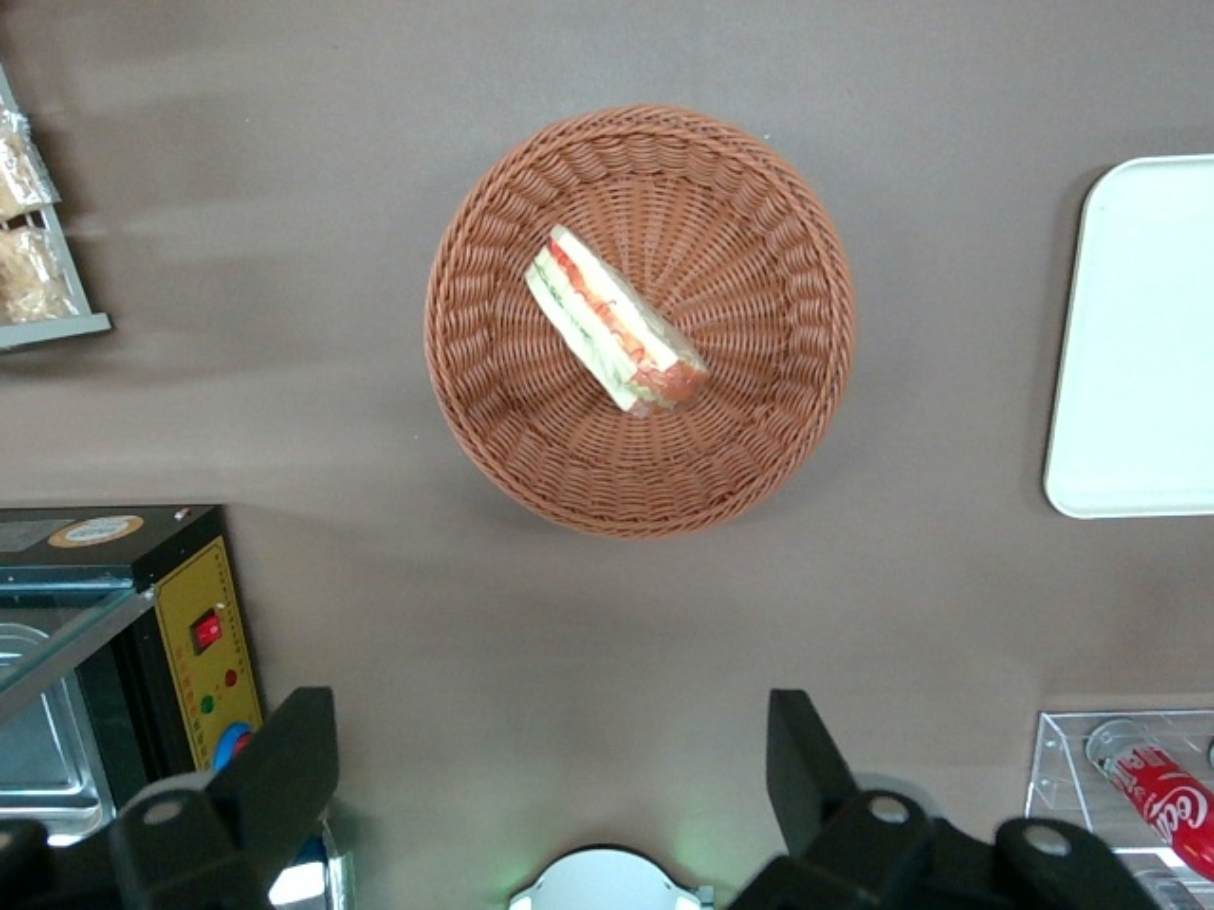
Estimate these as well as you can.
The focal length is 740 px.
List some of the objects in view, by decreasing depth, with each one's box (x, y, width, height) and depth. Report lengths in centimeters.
- red soda bottle: [1085, 719, 129, 161]; 57.2 cm
- white tray: [1045, 155, 169, 363]; 56.8 cm
- brown wicker basket: [425, 106, 429, 432]; 51.9 cm
- gray rack: [0, 66, 112, 287]; 50.9 cm
- black yellow toaster oven: [0, 506, 262, 338]; 50.8 cm
- packaged bread: [525, 226, 184, 189]; 44.1 cm

